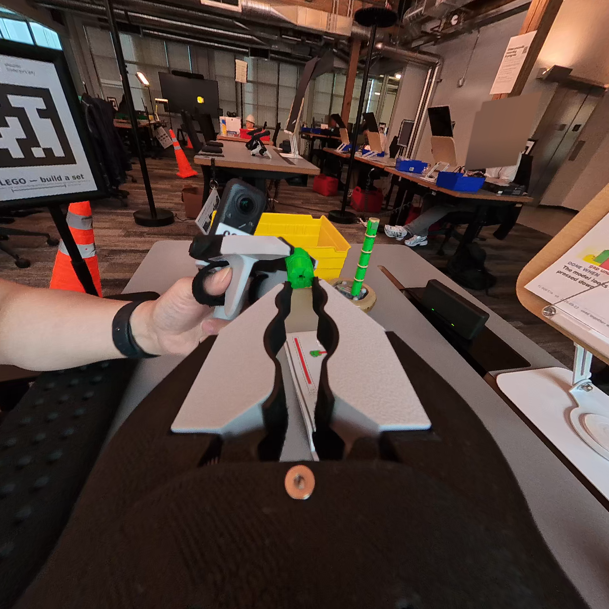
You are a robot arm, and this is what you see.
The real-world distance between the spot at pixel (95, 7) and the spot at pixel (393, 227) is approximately 23 feet.
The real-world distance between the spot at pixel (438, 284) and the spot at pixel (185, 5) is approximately 23 feet.
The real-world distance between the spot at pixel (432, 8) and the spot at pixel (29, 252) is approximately 20 feet.
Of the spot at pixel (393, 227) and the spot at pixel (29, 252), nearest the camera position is the spot at pixel (29, 252).
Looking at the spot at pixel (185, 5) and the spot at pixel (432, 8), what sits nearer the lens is the spot at pixel (432, 8).
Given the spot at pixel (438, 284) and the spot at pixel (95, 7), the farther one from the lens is the spot at pixel (95, 7).
